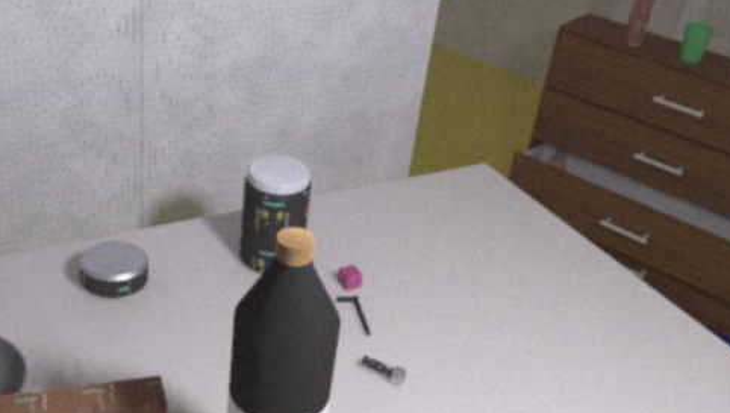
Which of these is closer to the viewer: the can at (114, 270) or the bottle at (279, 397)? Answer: the bottle
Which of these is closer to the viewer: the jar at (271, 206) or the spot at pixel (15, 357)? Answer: the spot at pixel (15, 357)
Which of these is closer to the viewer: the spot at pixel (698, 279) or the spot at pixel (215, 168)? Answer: the spot at pixel (215, 168)
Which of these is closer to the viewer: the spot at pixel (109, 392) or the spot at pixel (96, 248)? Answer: the spot at pixel (109, 392)
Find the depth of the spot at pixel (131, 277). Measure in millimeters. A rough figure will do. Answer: 1071 millimeters
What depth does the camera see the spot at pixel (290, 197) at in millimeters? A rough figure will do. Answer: 1107 millimeters
